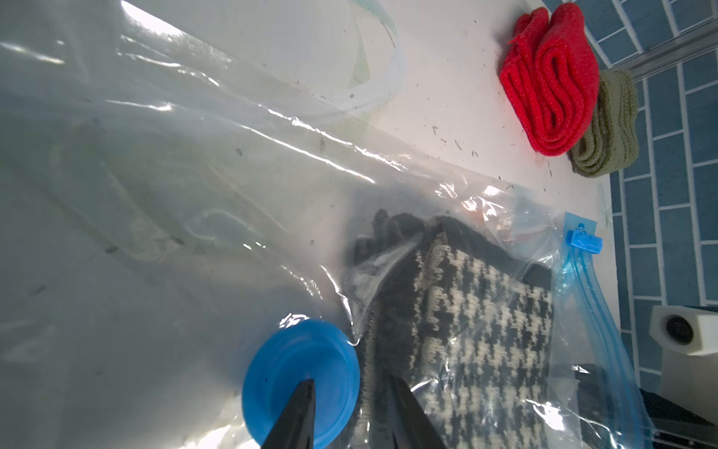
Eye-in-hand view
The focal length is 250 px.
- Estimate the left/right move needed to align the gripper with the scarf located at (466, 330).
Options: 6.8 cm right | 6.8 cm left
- 6.8 cm right
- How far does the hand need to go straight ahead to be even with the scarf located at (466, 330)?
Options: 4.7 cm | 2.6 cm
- 4.7 cm
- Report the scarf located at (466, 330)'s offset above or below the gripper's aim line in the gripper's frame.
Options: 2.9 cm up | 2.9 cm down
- 2.9 cm down
